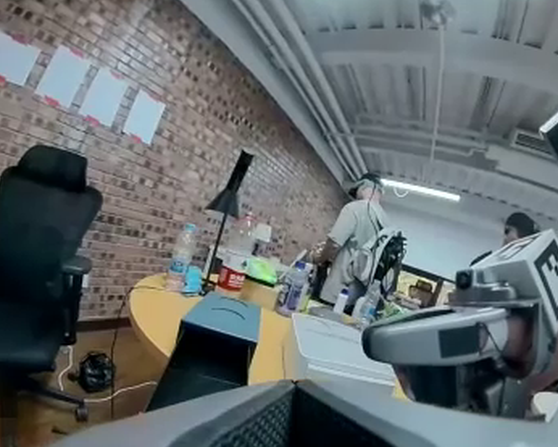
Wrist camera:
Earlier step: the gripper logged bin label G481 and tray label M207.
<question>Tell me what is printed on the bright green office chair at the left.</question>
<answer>The chair is black, not green.</answer>
<question>How far is the surface at (129, 187) away from the box at (224, 318)?</question>
<answer>That's roughly 1.38 meters.</answer>
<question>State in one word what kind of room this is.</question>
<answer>Office</answer>
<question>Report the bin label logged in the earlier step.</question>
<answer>The bin label logged was G481.</answer>
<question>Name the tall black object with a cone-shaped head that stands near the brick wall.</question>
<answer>It is a desk lamp.</answer>
